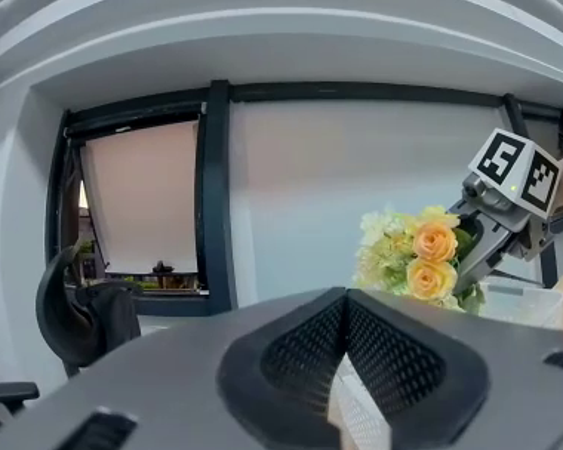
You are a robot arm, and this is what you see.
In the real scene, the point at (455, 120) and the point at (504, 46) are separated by 51.7 cm, point to point.
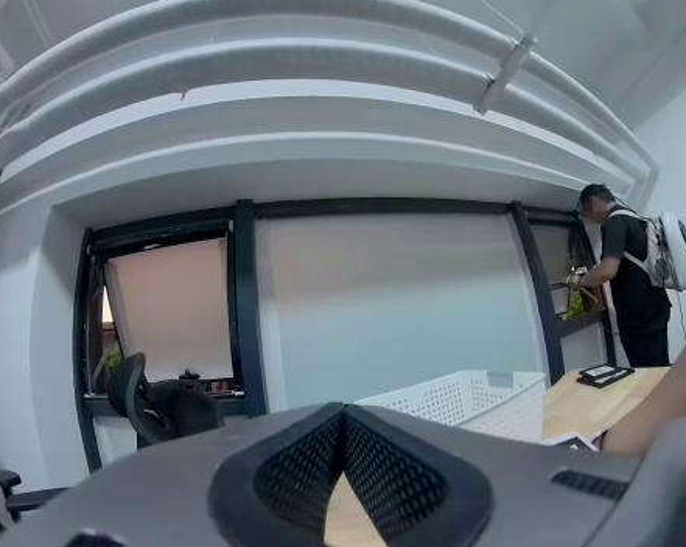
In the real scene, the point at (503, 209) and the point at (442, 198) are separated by 48.2 cm, point to point.
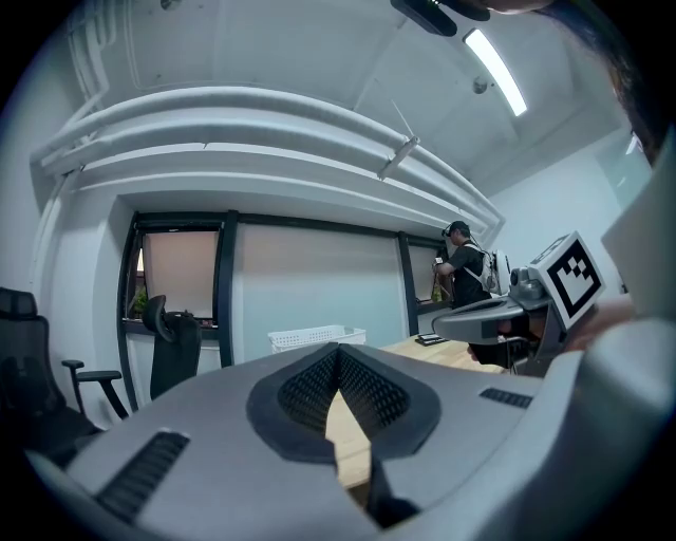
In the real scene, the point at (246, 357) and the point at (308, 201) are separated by 121.4 cm, point to point.
